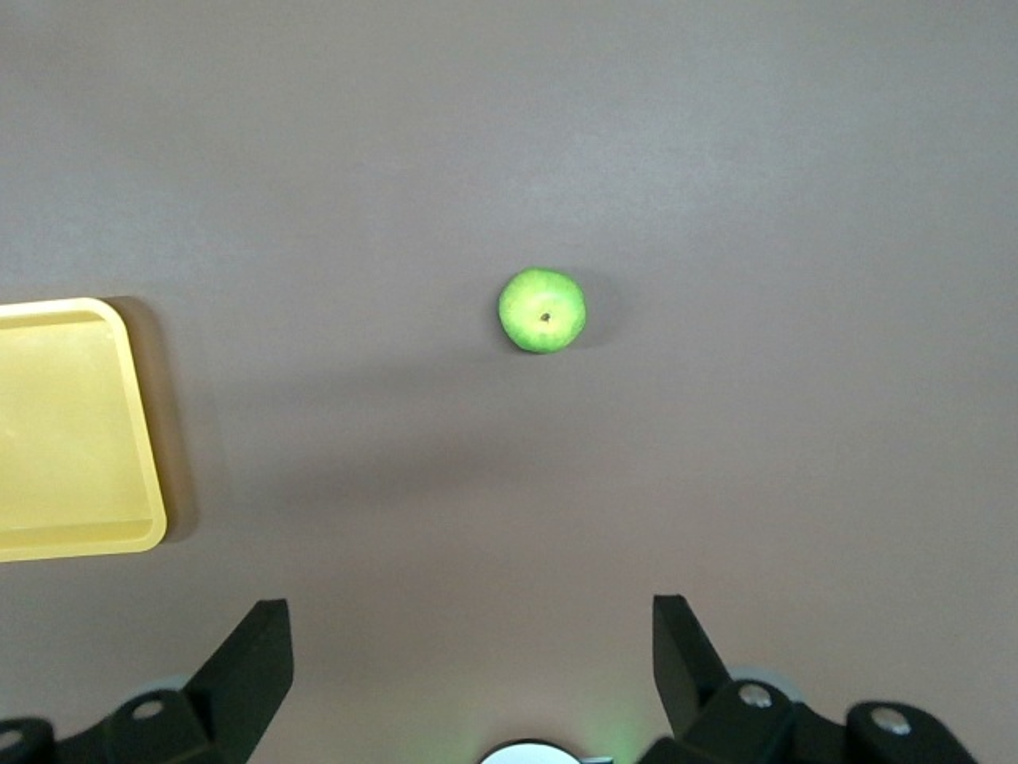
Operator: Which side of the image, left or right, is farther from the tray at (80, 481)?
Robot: right
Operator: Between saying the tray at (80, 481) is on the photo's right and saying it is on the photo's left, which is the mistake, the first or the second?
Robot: the first
